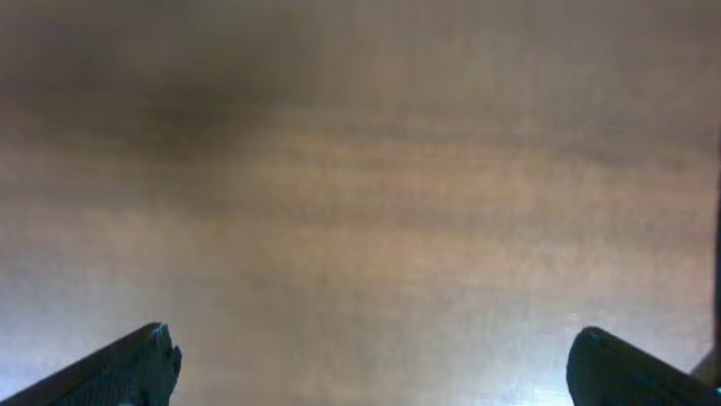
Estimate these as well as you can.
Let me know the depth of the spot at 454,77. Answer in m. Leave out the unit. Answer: 0.339
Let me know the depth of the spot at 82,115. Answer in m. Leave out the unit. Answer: 0.356
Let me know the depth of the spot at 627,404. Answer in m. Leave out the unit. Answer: 0.075
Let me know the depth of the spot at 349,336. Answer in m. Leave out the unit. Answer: 0.310
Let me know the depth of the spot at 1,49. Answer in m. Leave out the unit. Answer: 0.373
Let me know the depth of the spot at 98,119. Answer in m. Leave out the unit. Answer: 0.354
